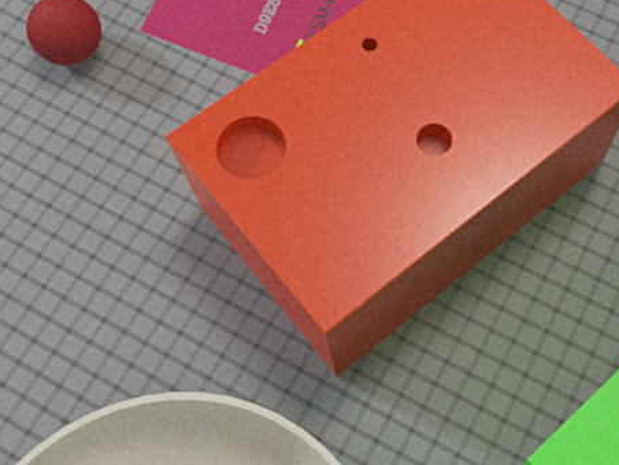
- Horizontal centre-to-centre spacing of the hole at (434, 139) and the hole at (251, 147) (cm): 5.9
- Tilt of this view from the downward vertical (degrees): 22
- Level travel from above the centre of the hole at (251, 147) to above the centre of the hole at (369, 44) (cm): 5.4
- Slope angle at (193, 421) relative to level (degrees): 60
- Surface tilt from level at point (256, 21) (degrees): 9
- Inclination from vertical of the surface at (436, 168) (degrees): 90
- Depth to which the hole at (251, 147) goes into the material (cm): 0.8
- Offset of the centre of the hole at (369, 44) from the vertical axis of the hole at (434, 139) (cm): 4.2
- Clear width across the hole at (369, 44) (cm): 0.6
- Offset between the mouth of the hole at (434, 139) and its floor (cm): 0.9
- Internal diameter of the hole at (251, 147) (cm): 2.3
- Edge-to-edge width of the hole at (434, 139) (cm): 1.2
